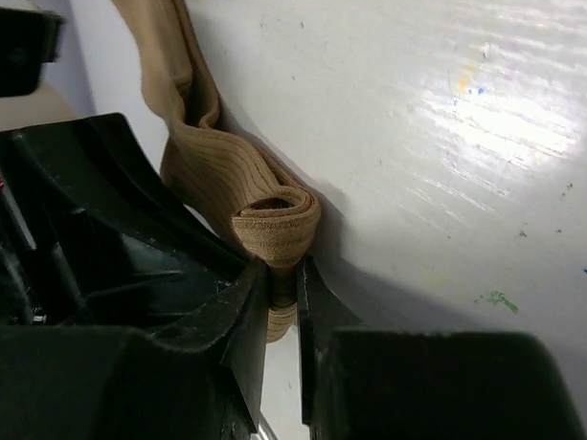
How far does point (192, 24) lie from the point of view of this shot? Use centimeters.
18.4 cm
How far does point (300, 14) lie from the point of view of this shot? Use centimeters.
11.6 cm
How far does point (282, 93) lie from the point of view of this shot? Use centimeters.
13.7 cm
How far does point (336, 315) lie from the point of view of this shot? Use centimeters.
8.5 cm
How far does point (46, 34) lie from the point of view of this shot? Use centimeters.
17.3 cm
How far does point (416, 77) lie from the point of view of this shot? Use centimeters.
8.9 cm
